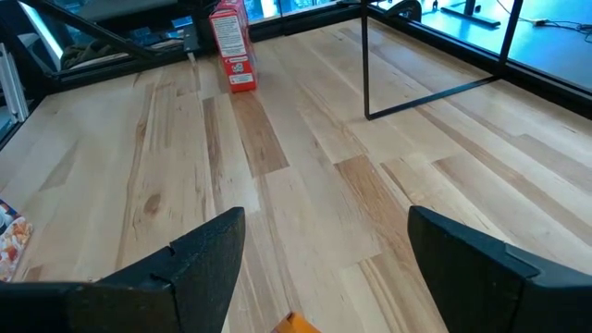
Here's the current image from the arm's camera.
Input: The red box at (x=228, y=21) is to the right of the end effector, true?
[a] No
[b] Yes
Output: [a] No
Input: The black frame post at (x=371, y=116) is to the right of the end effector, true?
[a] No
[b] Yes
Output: [b] Yes
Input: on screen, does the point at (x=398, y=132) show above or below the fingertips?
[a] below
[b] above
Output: [b] above
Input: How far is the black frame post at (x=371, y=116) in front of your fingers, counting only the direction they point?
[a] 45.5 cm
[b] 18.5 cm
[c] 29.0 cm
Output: [c] 29.0 cm
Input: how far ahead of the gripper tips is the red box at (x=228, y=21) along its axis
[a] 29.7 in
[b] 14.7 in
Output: [b] 14.7 in
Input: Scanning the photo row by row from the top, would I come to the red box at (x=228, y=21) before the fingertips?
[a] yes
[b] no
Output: [a] yes
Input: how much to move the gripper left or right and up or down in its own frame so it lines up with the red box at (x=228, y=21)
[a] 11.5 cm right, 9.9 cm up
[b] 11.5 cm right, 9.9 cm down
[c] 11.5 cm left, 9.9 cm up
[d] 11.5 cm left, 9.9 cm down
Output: [c] 11.5 cm left, 9.9 cm up
